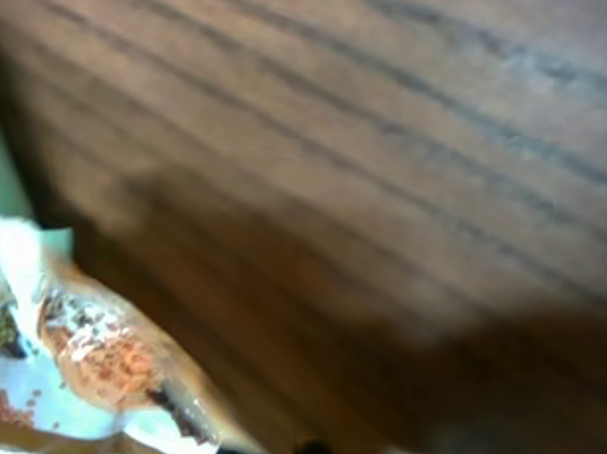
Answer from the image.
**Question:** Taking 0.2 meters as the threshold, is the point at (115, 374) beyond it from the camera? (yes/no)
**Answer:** no

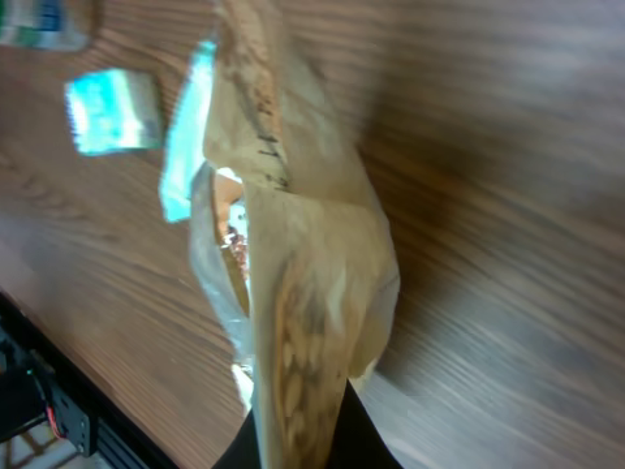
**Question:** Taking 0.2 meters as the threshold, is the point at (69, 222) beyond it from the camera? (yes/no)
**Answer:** yes

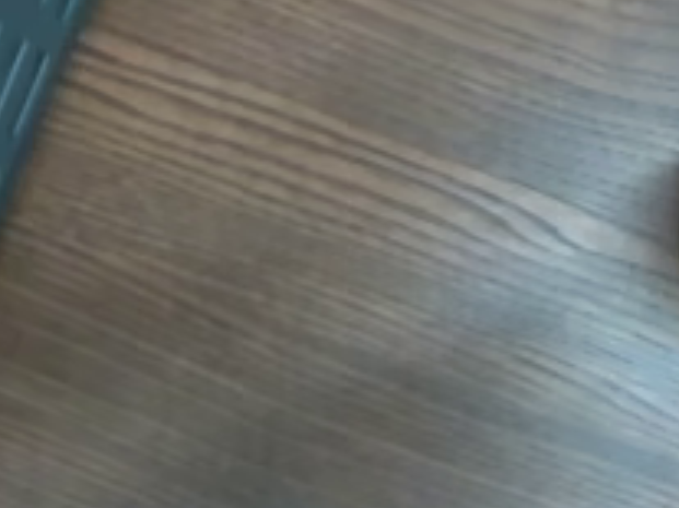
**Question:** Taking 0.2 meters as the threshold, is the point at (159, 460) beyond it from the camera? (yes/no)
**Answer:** yes

